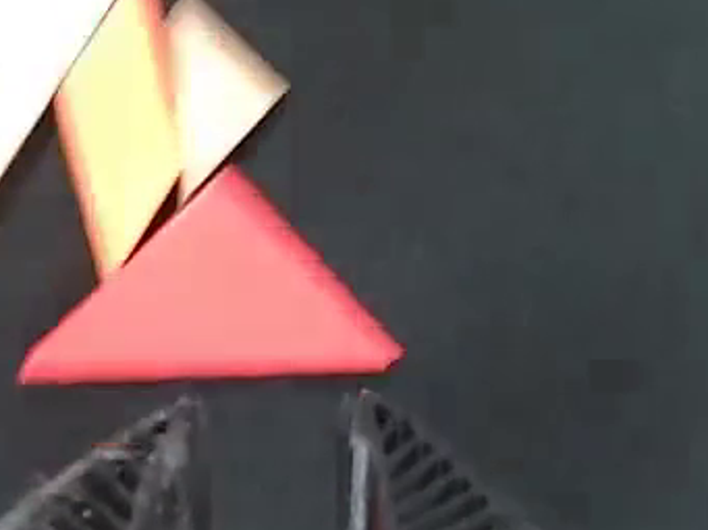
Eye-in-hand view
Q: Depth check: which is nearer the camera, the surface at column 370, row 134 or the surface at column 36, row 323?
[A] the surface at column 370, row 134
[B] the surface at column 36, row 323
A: [B]
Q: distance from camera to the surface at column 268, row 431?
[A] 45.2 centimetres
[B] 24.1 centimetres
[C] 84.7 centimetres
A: [B]
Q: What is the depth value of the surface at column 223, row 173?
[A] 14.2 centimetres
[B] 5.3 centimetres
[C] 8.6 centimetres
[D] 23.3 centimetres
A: [D]
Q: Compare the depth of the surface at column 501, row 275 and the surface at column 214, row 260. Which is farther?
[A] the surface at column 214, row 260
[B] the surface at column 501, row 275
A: [B]
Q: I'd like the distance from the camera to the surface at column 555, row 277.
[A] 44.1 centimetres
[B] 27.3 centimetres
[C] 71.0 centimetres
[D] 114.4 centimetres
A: [B]
